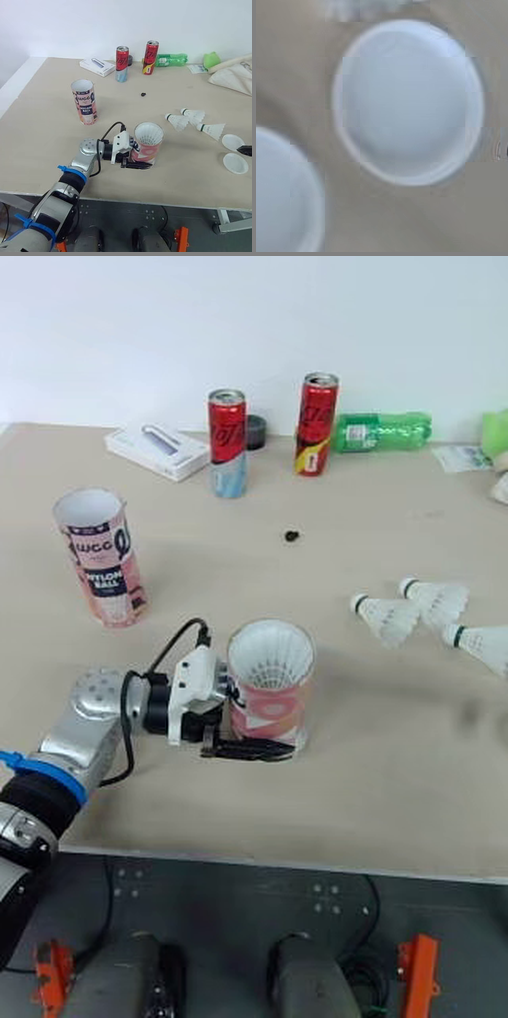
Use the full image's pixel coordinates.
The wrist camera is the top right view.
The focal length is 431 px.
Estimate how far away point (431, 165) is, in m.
0.18
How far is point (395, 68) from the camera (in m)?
0.18
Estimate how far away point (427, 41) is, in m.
0.19
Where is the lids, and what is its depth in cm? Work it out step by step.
Position in the image: (409, 102)
Opposite edges: (408, 20), (408, 185)
Span in the image = 185 - 20 = 165 px
True span ≈ 7.1 cm
Distance = focal length · true span / span in the image = 431 · 7.1 / 165 = 18.5 cm
